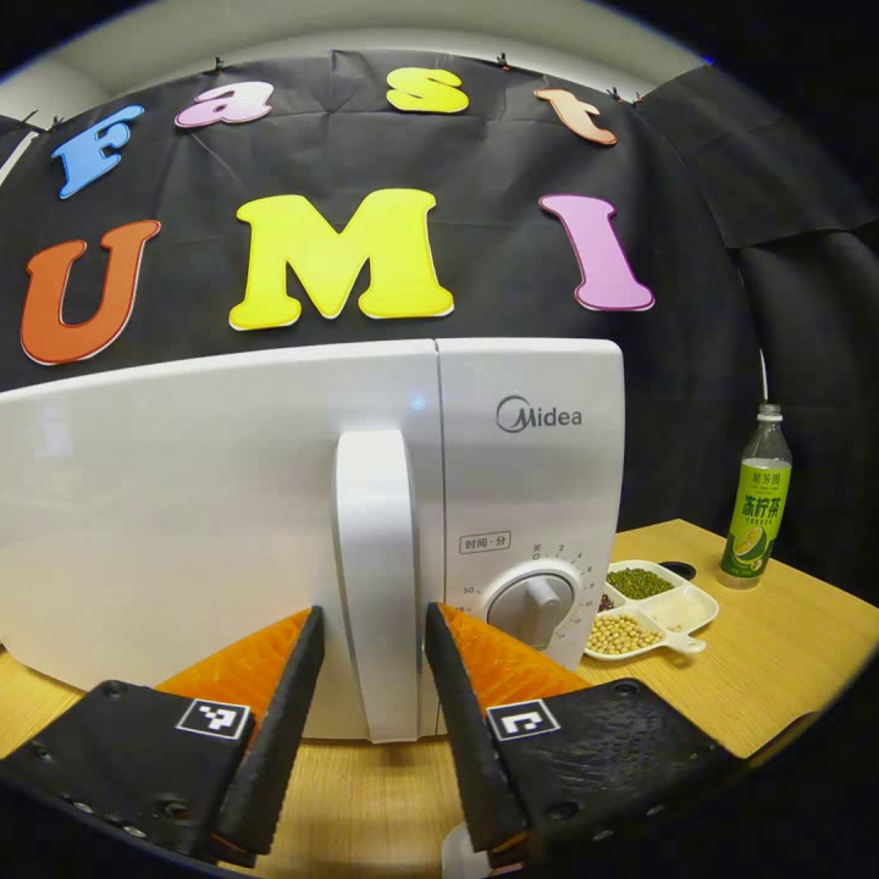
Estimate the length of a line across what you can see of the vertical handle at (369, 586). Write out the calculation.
Real span ≈ 2.1 cm
Opposite edges: (342, 588), (417, 584)
Span in the image = √((417 − 342)² + (588 − 584)²) = 75 px
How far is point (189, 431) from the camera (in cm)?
11.4
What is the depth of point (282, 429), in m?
0.115
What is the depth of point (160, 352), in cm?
51.2
